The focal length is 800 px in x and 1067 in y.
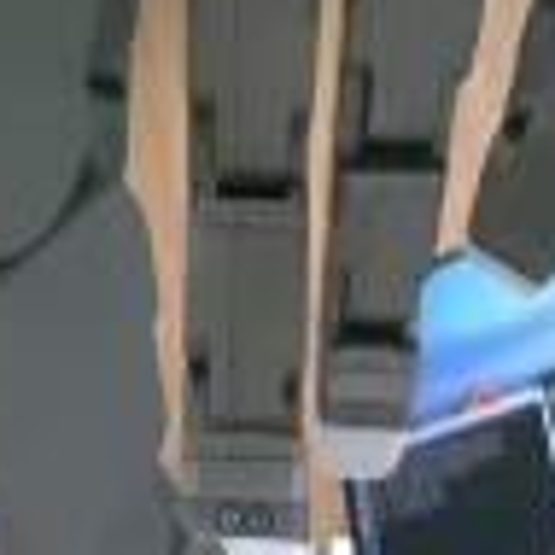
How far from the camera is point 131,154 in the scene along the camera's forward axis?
304.8 cm

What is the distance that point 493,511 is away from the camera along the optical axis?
2.908 ft

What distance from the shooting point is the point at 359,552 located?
93.9cm

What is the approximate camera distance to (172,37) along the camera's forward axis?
9.996ft

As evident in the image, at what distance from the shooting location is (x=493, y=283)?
0.94m

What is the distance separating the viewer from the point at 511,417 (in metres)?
0.90

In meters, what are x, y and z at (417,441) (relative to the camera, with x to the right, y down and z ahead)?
(0.162, 0.145, 0.938)

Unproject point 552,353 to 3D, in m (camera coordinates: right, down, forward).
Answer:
(0.297, 0.065, 0.899)

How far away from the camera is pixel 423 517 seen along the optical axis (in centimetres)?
91.6

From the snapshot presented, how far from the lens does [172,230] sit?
296.1 centimetres

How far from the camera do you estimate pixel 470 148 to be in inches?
106.62
